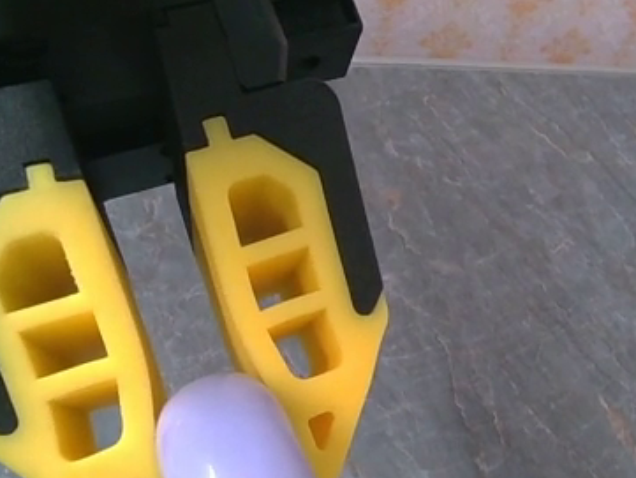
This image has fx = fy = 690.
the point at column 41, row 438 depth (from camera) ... 10.2 cm
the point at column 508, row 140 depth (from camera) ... 61.6 cm
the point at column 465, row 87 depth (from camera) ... 66.1 cm
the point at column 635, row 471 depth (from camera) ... 41.4 cm
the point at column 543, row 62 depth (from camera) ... 78.7 cm
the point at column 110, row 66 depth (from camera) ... 11.9 cm
